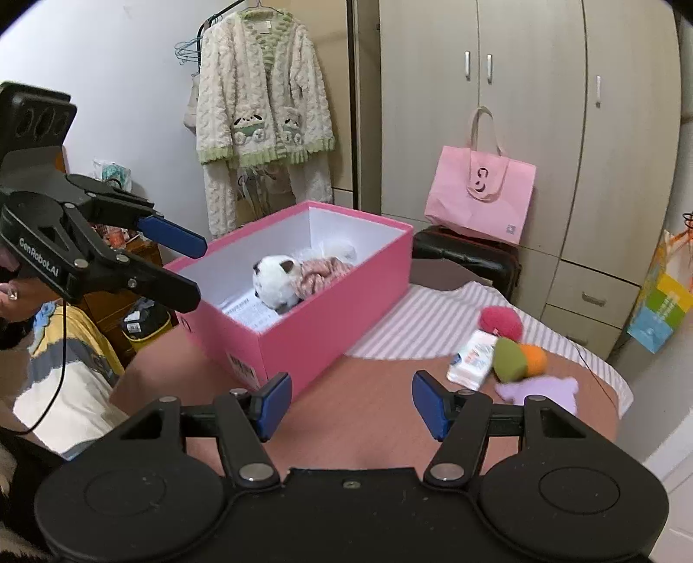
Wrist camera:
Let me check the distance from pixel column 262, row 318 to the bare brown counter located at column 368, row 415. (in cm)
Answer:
21.4 cm
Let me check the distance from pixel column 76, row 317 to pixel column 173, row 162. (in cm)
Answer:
90.7 cm
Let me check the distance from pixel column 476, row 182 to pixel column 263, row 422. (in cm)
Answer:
97.2 cm
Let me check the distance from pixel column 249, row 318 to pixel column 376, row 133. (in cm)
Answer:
116.1 cm
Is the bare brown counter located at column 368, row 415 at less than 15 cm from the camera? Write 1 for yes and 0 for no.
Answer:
0
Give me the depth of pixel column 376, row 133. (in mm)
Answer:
1268 mm
